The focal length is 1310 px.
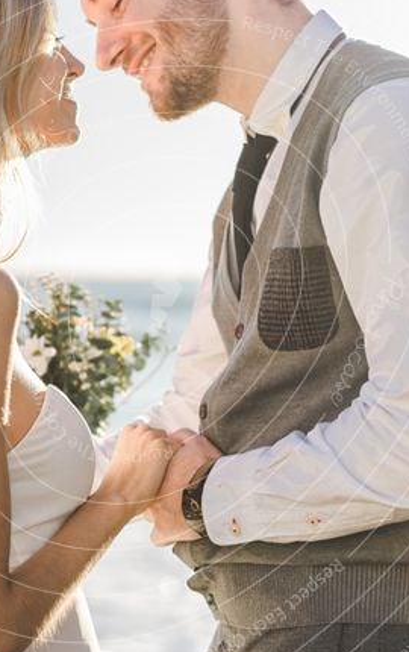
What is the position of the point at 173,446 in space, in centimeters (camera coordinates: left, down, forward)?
(7, 25, 274)

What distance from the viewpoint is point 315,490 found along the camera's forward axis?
7.66 feet

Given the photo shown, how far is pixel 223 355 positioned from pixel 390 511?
0.85 metres

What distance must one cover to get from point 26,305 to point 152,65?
107cm

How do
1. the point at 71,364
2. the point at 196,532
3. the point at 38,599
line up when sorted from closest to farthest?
the point at 38,599 < the point at 196,532 < the point at 71,364

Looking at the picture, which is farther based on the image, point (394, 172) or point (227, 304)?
point (227, 304)

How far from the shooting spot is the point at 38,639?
2.30m

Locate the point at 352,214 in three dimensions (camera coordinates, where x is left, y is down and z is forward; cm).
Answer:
(-27, -20, 239)

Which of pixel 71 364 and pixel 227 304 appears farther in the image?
pixel 71 364

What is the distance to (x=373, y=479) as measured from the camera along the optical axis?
2.30 meters

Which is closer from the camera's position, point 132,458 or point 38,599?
point 38,599

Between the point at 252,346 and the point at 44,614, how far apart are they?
0.67m

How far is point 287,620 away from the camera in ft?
8.22

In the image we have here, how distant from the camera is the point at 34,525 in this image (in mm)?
2360

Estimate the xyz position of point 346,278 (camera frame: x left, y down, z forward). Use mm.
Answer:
(-263, -88, 2440)

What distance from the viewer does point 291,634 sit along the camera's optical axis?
2.51 m

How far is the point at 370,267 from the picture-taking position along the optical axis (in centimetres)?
238

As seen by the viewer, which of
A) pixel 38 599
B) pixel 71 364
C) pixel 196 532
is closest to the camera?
pixel 38 599

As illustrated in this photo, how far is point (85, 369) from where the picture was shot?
12.1ft

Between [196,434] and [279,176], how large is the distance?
566mm

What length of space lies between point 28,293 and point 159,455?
1311mm

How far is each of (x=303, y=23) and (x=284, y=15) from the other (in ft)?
0.16

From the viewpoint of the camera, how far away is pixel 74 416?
2.48 metres
